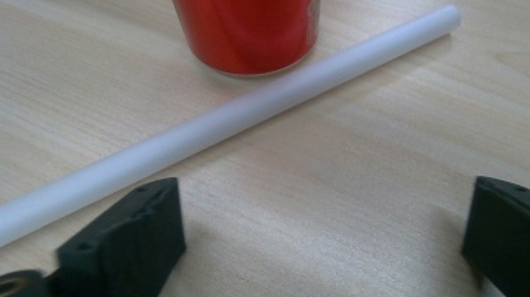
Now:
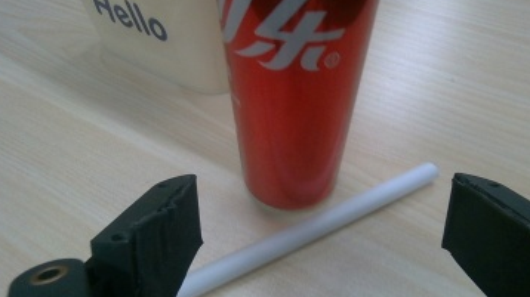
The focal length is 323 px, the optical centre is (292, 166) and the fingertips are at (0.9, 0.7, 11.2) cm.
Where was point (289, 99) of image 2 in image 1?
out of view
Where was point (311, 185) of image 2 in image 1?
[278, 42]
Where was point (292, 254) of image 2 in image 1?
[255, 131]
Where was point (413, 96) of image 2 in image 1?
out of view
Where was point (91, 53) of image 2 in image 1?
out of view
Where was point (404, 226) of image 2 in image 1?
[414, 90]
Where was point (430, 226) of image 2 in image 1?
[449, 88]
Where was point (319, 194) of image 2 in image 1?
[290, 52]
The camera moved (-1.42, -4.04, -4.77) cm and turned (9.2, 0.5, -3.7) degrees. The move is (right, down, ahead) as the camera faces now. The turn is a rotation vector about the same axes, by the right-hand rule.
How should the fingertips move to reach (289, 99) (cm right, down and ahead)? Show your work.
Same point in image 1: out of view, so can't triangulate
Estimated depth ≈ 11.7 cm
Right of the camera = (x - centre x) * depth / focal length = (289 - 292) * 11.7 / 323 = -0.1 cm
Down from the camera = (y - centre y) * depth / focal length = (99 - 166) * 11.7 / 323 = -2.4 cm
Offset = (right, down, depth) - fingertips = (-0.1, -2.4, 11.7) - (0.9, 0.7, 11.2) = (-1.0, -3.1, 0.5) cm
If I closed now, would that point be between the fingertips? no
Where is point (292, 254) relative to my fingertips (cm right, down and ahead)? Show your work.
Same point in image 1: (255, 131)
Lens distortion: small
With the camera's turn undone = (255, 131) rotated by (-9.2, -0.5, 3.7) degrees = (253, 181)
Shift in y = 181 - 254 = -73 px
Pixels from centre = 181 - 166 = 15 px
Depth = (focal length * move down - pixels from centre * move ahead) / shift = (323 * (-4.04) - 15 * (-4.77)) / (-73) = (-1304.92 - (-71.55)) / (-73) = -1233.37 / (-73) = 16.9 cm
Right of the camera = (x - centre x) * depth / focal length = (292 - 292) * 16.9 / 323 = 0.0 cm
Down from the camera = (y - centre y) * depth / focal length = (254 - 166) * 16.9 / 323 = 4.6 cm
Offset = (right, down, depth) - fingertips = (0.0, 4.6, 16.9) - (0.9, 0.7, 11.2) = (-0.9, 3.9, 5.7) cm
If I closed now, would that point be between the fingertips? no
